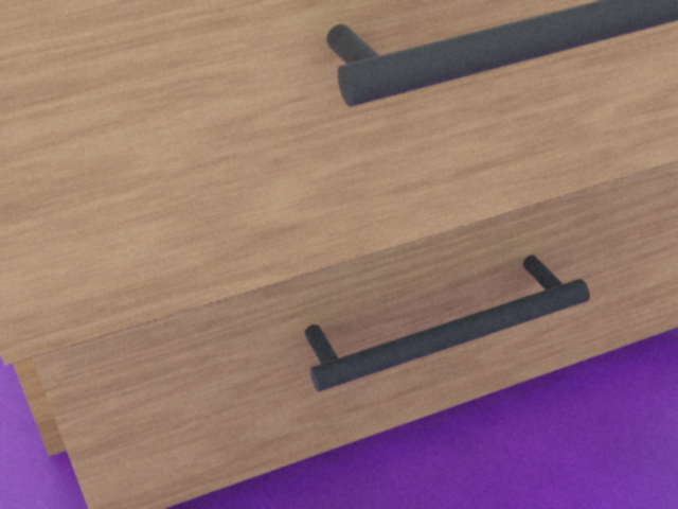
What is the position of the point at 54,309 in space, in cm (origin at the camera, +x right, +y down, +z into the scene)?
(-8.4, 1.6, 28.4)

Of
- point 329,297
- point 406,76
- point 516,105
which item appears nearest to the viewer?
point 406,76

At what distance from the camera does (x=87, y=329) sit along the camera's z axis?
0.292 meters

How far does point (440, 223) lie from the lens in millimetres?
321

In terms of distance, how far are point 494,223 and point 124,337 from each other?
17.0 centimetres

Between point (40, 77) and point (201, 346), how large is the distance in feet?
0.610

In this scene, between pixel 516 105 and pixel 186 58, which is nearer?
pixel 186 58

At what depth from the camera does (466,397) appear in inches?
19.30

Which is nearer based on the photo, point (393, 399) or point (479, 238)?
point (479, 238)

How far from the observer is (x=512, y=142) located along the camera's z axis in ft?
1.030

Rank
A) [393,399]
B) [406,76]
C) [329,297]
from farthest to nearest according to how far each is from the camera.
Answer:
[393,399] → [329,297] → [406,76]

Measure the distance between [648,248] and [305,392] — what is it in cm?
18.6

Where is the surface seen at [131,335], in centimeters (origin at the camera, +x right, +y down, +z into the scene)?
(-8.5, 3.3, 39.6)

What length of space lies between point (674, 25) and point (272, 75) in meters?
0.136

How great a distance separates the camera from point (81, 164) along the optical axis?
0.865 ft

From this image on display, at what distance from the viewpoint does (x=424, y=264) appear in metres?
0.433

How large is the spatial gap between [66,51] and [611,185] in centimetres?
28.4

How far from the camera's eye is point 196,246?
0.954ft

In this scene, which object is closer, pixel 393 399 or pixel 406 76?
pixel 406 76

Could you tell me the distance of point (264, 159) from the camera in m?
0.284

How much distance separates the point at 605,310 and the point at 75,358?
0.868ft

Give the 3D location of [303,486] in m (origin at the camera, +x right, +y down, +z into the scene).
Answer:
(-0.017, 0.114, 0.474)

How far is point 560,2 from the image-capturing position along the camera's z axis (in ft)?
0.959
